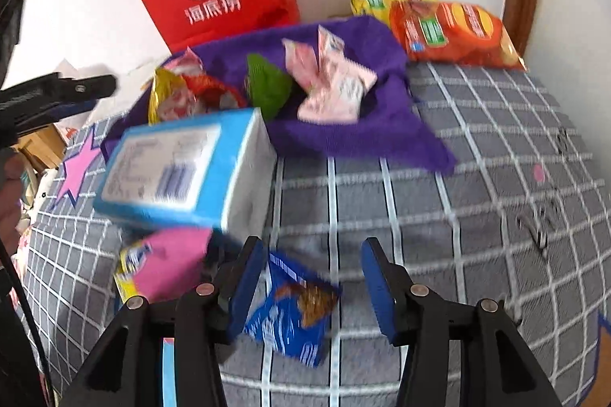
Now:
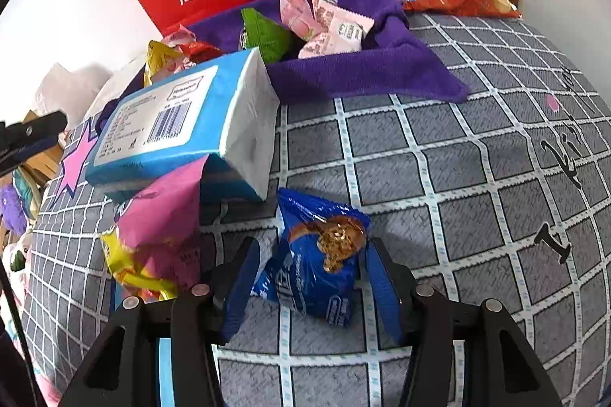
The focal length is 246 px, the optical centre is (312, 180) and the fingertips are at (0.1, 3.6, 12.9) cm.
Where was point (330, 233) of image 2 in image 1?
[309, 295]
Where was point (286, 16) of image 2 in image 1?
[291, 67]
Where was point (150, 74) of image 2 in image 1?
[156, 102]
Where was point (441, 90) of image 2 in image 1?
[430, 161]
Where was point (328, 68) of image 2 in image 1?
[324, 136]
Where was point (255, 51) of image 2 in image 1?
[257, 114]
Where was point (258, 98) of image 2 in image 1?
[257, 164]
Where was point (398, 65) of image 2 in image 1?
[390, 138]
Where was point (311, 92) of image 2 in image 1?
[307, 151]
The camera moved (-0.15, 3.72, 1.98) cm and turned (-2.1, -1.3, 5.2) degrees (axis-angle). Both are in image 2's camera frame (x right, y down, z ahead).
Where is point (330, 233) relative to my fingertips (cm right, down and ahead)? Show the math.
In image 1: (309, 295)
Lens distortion: too large to triangulate
Depth by eye ≈ 11.3 cm
Right of the camera = (x - centre x) * depth / focal length = (330 - 312) * 11.3 / 246 = 0.8 cm
Down from the camera = (y - centre y) * depth / focal length = (233 - 180) * 11.3 / 246 = 2.4 cm
Offset = (right, down, depth) - fingertips = (0.8, 2.4, 11.3) - (0.1, 3.6, 12.9) = (0.7, -1.2, -1.6) cm
Would closing now pinch that exact spot? maybe
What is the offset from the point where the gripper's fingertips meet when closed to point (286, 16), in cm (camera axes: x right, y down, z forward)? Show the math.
In image 1: (291, 67)
Lens distortion: too large to triangulate
Depth by eye ≈ 18.0 cm
Right of the camera ≈ -2.3 cm
Down from the camera ≈ -14.5 cm
Offset = (right, down, depth) - fingertips = (-2.3, -14.5, 18.0) - (0.1, 3.6, 12.9) = (-2.4, -18.1, 5.1) cm
Would closing now pinch that exact spot? no
